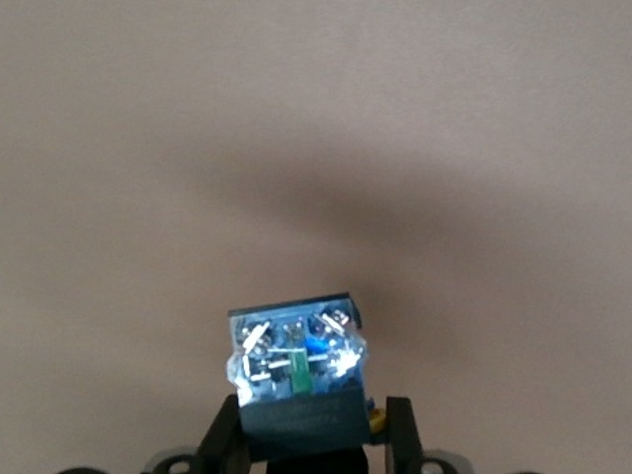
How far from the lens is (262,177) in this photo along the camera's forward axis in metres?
0.273

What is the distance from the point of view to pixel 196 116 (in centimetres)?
27.1

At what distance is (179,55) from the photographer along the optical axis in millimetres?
265

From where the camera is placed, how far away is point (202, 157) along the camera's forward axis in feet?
0.902

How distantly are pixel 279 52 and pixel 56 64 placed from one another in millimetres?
115

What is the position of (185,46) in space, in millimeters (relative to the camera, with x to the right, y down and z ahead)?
(-64, -94, 264)

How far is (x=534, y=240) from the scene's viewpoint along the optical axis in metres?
0.260

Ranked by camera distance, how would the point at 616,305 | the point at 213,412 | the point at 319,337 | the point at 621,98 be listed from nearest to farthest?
the point at 319,337 < the point at 621,98 < the point at 616,305 < the point at 213,412

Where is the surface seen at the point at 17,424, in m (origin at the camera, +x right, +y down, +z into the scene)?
(-0.179, 0.112, 0.328)

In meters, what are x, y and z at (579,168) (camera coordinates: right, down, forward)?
(0.129, -0.034, 0.249)

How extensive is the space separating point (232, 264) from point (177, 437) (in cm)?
11.3

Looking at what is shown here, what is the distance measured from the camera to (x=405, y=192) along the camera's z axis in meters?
0.264

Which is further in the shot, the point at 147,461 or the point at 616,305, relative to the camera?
the point at 147,461

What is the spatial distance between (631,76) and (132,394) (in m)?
0.313

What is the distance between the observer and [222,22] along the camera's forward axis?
259mm

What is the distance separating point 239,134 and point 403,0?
0.336 feet

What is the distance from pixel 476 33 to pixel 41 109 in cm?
22.2

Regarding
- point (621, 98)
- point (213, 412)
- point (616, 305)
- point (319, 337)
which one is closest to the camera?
point (319, 337)

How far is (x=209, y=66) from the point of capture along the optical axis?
26.4cm

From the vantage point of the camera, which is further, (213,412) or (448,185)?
(213,412)

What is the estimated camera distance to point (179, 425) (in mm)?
313

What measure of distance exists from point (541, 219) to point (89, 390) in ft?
0.887
